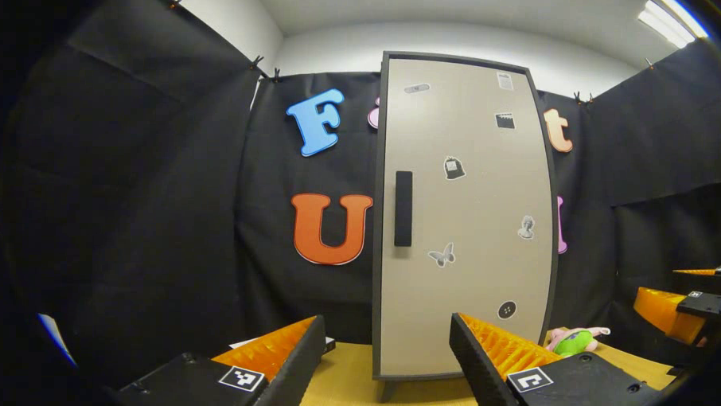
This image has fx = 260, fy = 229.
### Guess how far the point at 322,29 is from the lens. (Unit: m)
1.568

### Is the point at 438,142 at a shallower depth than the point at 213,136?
yes

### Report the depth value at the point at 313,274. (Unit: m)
0.878

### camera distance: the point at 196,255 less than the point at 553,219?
no

